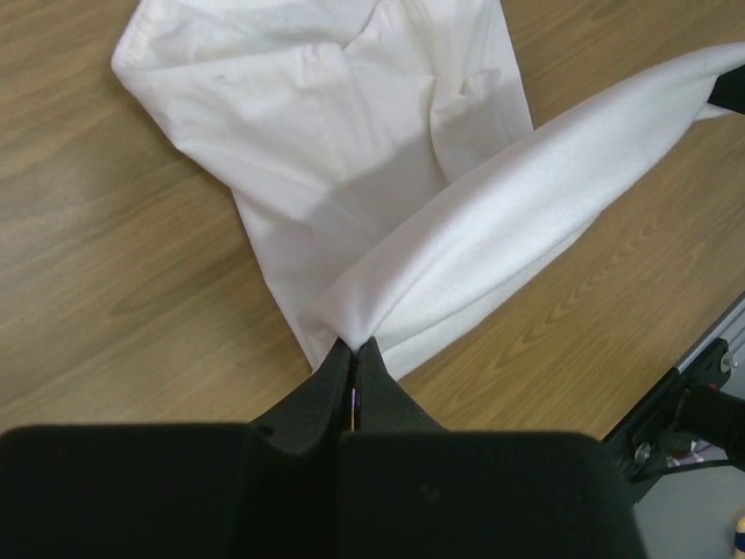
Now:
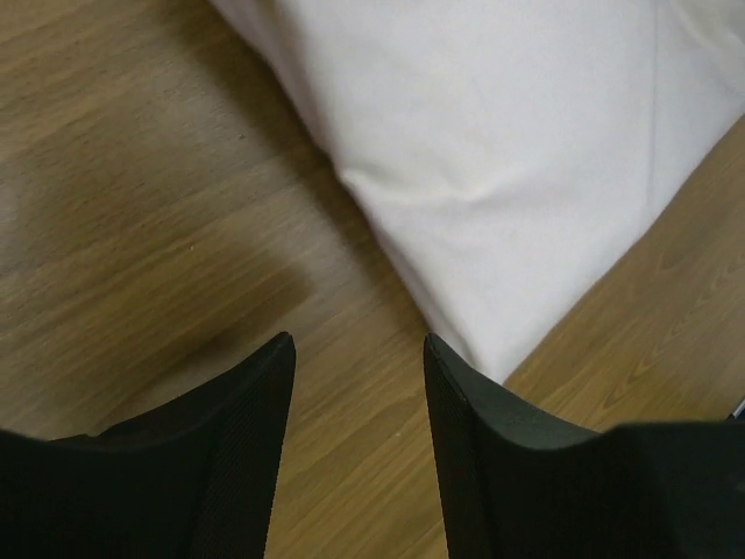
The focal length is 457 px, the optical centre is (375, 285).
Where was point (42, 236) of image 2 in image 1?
[88, 184]
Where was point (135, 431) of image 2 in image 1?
on the gripper
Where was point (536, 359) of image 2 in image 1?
hidden
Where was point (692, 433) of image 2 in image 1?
on the gripper
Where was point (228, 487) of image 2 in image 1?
on the gripper
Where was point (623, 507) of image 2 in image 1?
on the gripper
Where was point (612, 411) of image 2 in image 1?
[533, 347]
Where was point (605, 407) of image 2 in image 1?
[525, 341]
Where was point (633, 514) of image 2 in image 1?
on the gripper
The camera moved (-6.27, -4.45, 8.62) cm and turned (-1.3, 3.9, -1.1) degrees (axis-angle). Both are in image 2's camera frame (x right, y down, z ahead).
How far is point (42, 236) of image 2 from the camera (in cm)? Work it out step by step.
Match in image 1: (88, 184)
Lens distortion: small
With the camera's turn undone = (88, 184) rotated by (1.3, -3.9, 1.1) degrees = (43, 162)
Shift in y = 162 - 236 = -74 px
Pixels from centre = 162 - 285 = -123 px
Depth = (focal length * move down - pixels from centre * move ahead) / shift = (457 * (-4.45) - (-123) * 8.62) / (-74) = (-2033.65 - (-1060.26)) / (-74) = -973.39 / (-74) = 13.2 cm
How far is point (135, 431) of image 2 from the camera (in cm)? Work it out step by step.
Match in image 1: it moves with the camera, so can't triangulate
Estimated depth ≈ 7.2 cm
